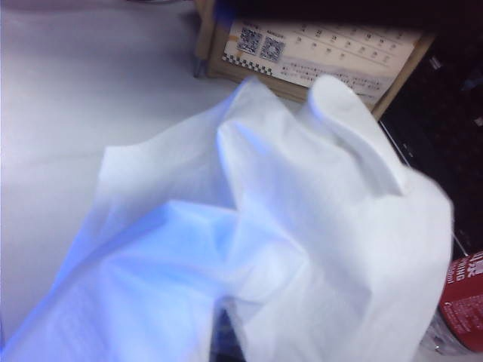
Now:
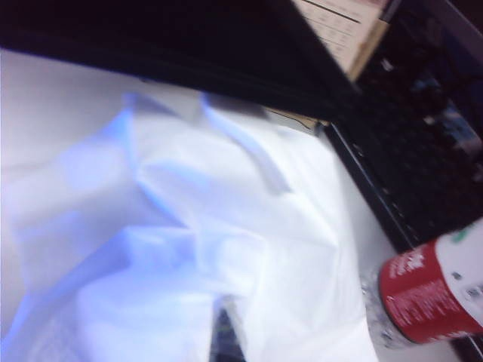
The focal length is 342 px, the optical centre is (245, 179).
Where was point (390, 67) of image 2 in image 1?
[439, 66]
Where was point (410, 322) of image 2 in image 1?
[469, 329]
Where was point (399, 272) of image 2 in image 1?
[458, 278]
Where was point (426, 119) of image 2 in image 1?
[476, 120]
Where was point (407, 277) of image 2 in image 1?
[467, 283]
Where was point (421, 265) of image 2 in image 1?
[482, 271]
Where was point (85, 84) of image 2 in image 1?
[140, 78]
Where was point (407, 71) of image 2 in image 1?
[457, 70]
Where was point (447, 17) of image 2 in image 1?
out of view
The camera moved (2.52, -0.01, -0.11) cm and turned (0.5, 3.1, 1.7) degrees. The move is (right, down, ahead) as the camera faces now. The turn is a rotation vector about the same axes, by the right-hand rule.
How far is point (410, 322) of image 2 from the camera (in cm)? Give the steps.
Same point in image 1: (469, 329)
Lens distortion: small
Without the rotation = (469, 329) rotated by (-0.5, -3.1, -1.7) degrees = (448, 321)
Parallax in x = 448 - 410 = 38 px
Pixels from centre = 448 - 245 = 203 px
Depth = (focal length · move right - pixels from centre · move ahead) / parallax = (342 · 2.52 - 203 · (-0.11)) / 38 = (861.84 - (-22.33)) / 38 = 884.17 / 38 = 23.3 cm
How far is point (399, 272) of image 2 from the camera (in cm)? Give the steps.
Same point in image 1: (458, 278)
Lens distortion: small
Without the rotation = (458, 278) rotated by (-0.5, -3.1, -1.7) degrees = (436, 272)
Parallax in x = 436 - 399 = 37 px
Pixels from centre = 436 - 245 = 191 px
Depth = (focal length · move right - pixels from centre · move ahead) / parallax = (342 · 2.52 - 191 · (-0.11)) / 37 = (861.84 - (-21.01)) / 37 = 882.85 / 37 = 23.9 cm
